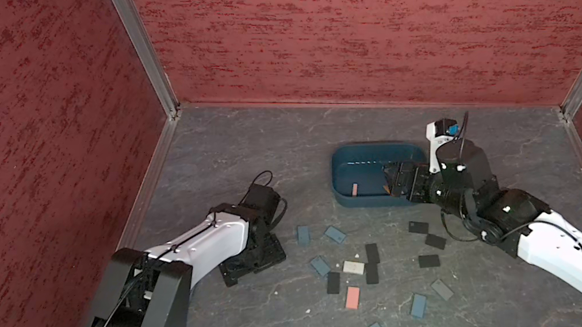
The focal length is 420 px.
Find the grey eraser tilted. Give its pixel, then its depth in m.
(437, 285), 0.891 m
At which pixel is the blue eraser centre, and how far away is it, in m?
(320, 266), 0.917 m
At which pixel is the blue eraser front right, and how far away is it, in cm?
(419, 302), 86.6 cm
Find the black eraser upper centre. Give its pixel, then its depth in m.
(371, 249), 0.948 m
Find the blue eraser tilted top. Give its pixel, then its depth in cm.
(334, 233), 96.9 cm
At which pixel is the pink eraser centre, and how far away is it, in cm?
(353, 293), 88.1 cm
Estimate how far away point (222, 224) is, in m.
0.618
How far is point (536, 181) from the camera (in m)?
1.076
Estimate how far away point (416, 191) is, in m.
0.698
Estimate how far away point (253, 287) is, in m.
0.891
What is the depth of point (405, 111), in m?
1.224
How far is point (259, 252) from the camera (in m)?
0.770
